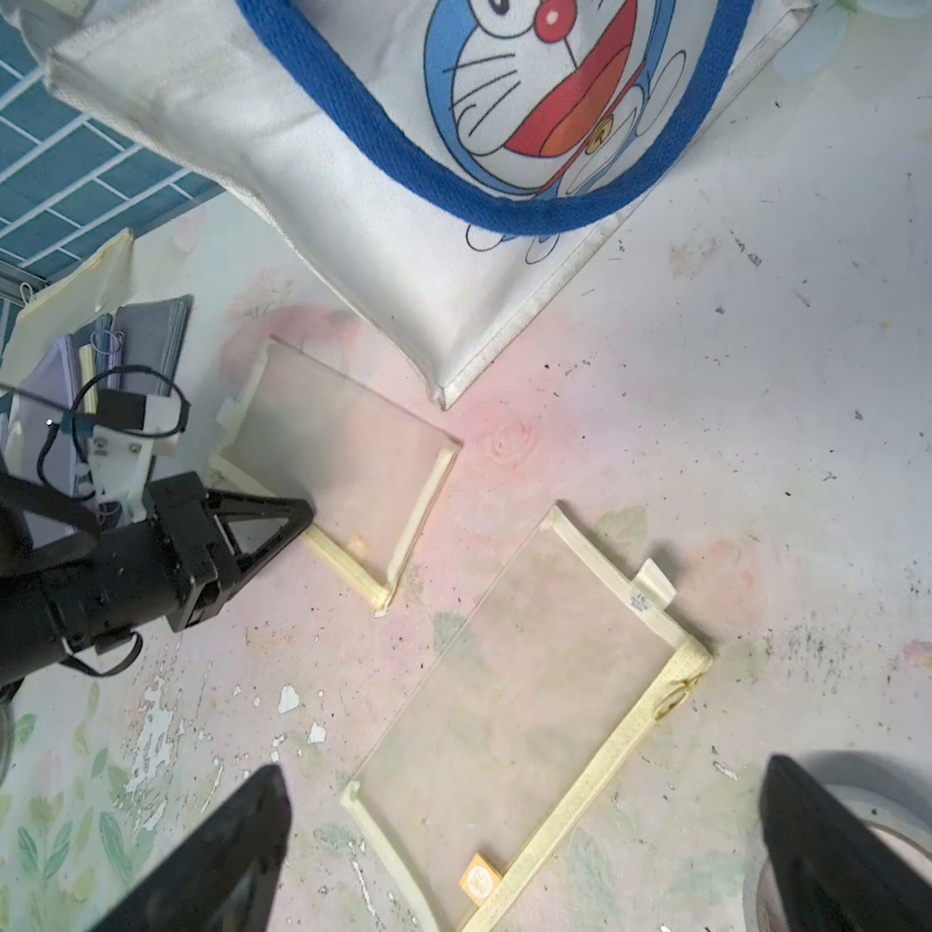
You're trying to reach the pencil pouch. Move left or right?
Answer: left
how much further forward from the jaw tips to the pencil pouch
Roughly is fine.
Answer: ~31 centimeters
